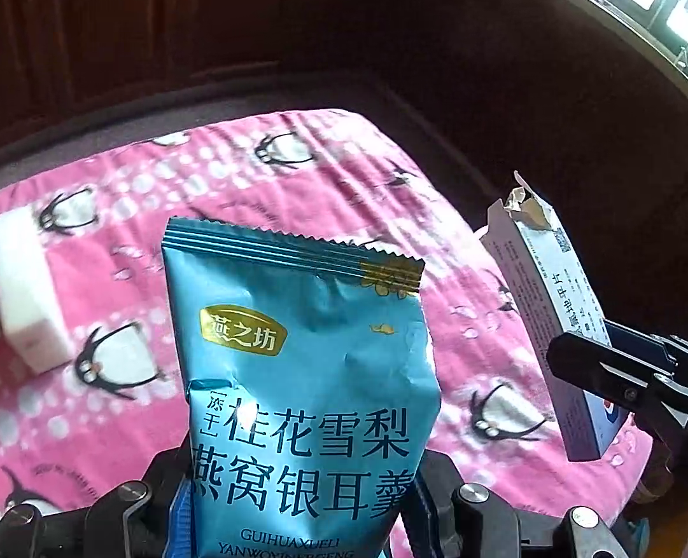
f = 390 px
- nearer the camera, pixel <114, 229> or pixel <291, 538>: pixel <291, 538>
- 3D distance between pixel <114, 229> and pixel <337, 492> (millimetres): 252
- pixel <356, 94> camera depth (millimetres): 1465
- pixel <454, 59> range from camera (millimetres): 1162
